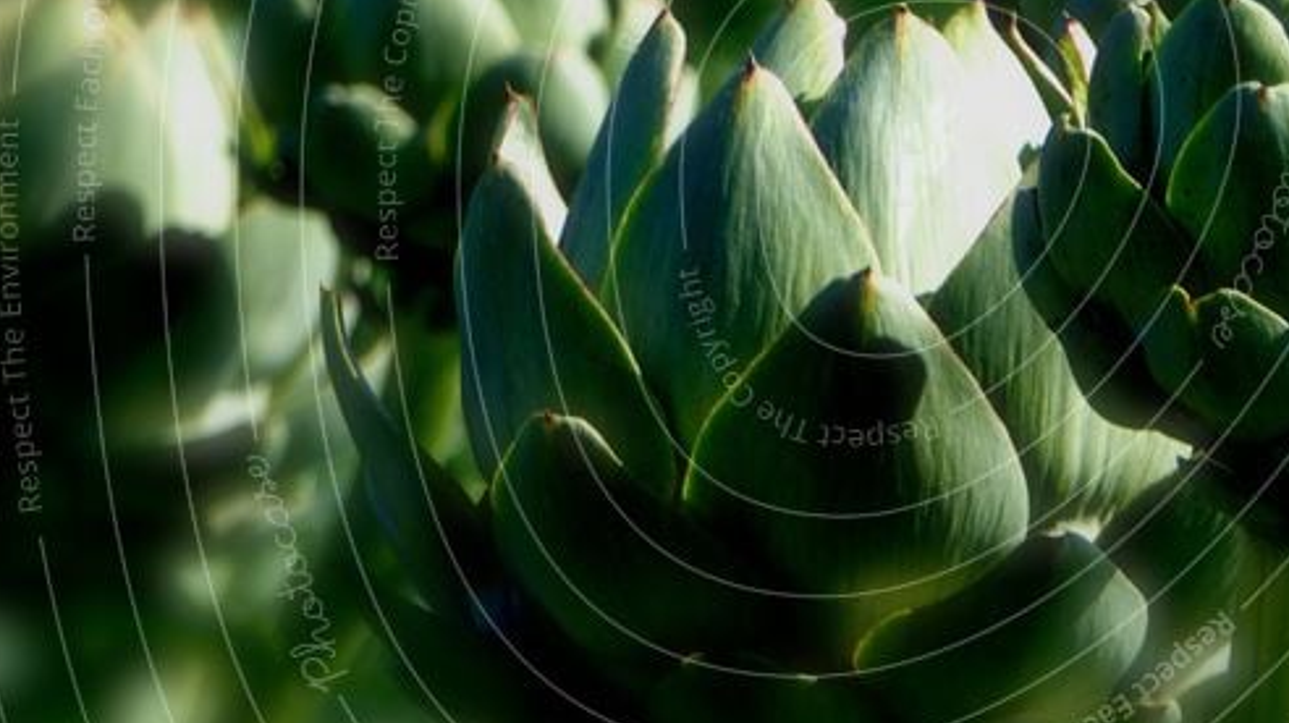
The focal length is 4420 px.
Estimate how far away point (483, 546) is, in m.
0.581
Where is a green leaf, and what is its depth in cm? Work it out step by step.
Pixel: (541, 323)
Endpoints: (509, 106), (653, 491)
Apparent size = sqrt((653 - 509)^2 + (491 - 106)^2) = 411 px
Actual size ≈ 5.3 cm
Distance = focal length * actual size / apparent size = 4420 * 5.3 / 411 = 57.0 cm
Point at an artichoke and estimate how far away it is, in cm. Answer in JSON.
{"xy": [776, 412], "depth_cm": 55.2}
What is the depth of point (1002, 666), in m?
0.569
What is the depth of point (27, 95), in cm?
65.3
